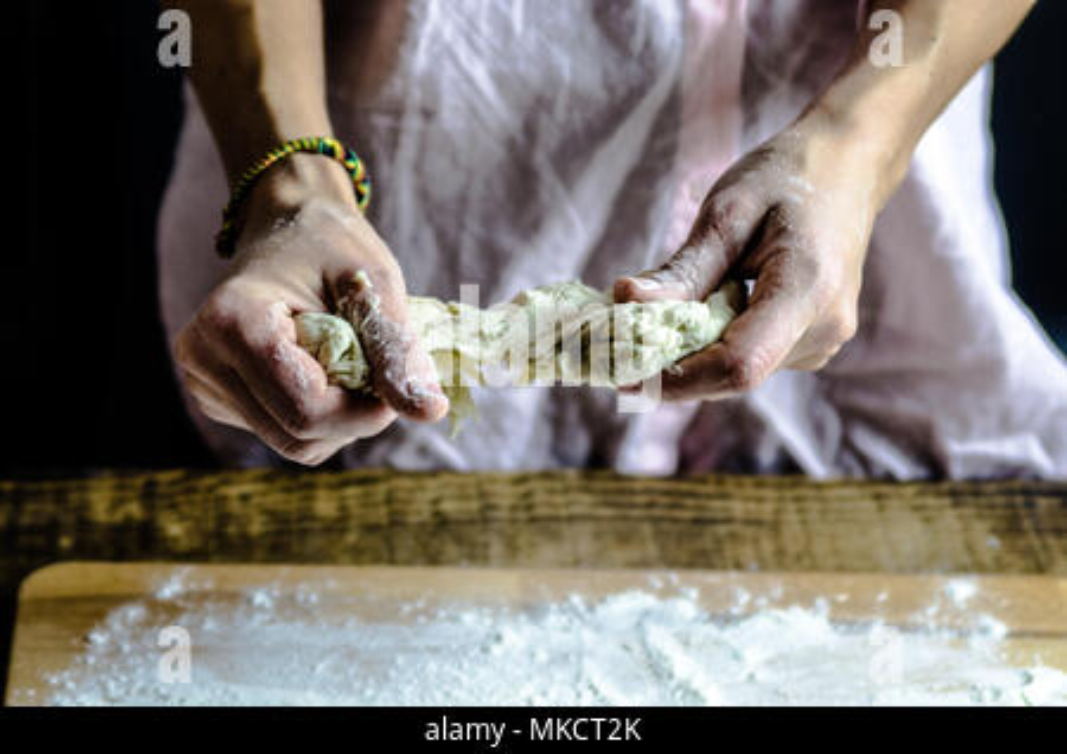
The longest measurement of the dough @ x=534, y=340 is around 20.2 centimetres.
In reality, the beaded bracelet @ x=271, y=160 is 7.2 centimetres wide.
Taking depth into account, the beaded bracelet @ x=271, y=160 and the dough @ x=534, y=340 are 16.0 centimetres apart.
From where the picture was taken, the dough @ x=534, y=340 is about 76.1 centimetres away.
